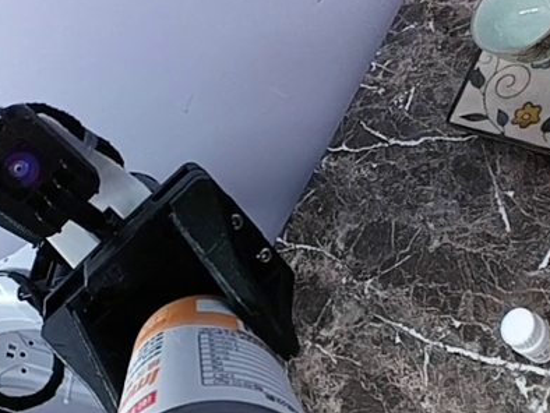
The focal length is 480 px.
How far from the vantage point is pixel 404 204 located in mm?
559

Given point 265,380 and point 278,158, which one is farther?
point 278,158

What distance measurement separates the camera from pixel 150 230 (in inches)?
7.55

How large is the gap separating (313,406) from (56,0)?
62.5 cm

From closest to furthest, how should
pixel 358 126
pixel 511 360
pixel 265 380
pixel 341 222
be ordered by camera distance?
pixel 265 380 → pixel 511 360 → pixel 341 222 → pixel 358 126

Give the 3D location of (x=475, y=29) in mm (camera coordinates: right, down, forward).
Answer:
(224, -195, 477)

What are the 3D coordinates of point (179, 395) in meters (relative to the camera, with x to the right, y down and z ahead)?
(-0.020, 0.041, 0.097)

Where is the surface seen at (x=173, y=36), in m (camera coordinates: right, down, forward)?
(-0.143, -0.250, 0.660)

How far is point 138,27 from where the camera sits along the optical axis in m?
0.635

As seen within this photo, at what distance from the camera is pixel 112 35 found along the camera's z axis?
24.46 inches

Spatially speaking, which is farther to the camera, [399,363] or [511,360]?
[399,363]

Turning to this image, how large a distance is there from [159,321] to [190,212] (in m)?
0.049

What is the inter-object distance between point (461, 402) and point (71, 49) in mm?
633

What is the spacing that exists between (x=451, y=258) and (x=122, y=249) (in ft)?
1.226

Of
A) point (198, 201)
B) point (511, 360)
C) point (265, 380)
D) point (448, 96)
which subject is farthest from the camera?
point (448, 96)

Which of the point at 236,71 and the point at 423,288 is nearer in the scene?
the point at 423,288

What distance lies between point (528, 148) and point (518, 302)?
0.151 metres

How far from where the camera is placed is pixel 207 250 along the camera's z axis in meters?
0.168

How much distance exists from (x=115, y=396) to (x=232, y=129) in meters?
0.610

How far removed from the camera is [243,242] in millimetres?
193

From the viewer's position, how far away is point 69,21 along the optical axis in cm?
58.9

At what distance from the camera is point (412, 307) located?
480mm

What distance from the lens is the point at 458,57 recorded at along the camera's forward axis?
0.590 m
